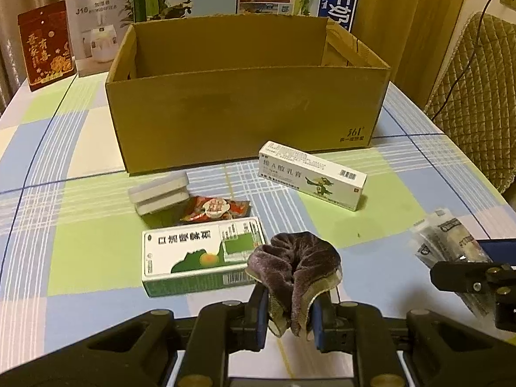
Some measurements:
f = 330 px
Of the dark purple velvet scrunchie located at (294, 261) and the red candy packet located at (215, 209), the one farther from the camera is the red candy packet.
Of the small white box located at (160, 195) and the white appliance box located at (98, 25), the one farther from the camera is the white appliance box.
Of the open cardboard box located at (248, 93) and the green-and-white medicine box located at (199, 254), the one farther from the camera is the open cardboard box.
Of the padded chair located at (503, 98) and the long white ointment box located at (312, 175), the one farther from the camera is the padded chair.
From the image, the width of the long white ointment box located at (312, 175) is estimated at 4.4 cm.
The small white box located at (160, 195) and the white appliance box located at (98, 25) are 43.3 cm apart.
